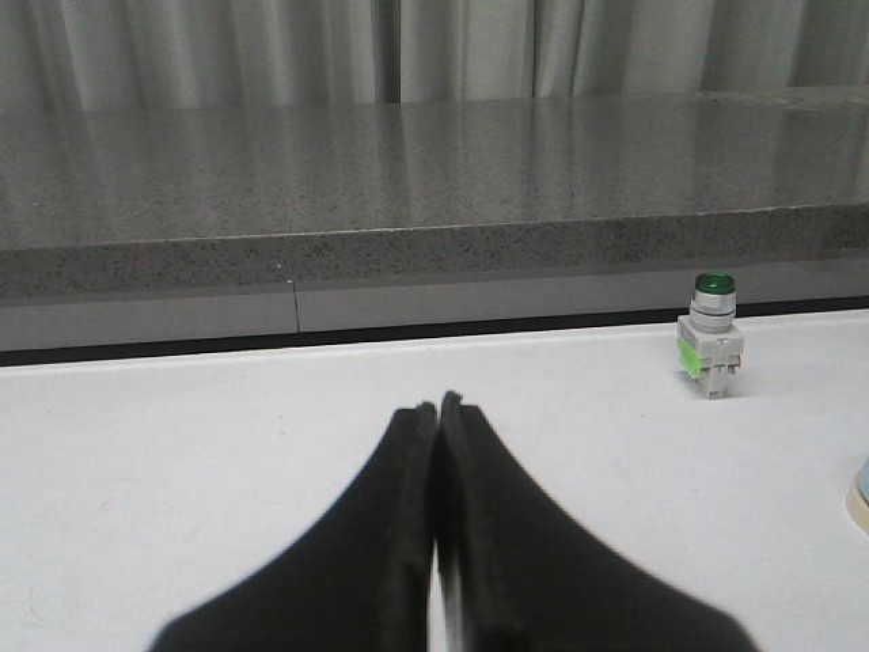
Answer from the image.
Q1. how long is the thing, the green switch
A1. 3.3 in

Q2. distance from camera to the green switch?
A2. 17.1 in

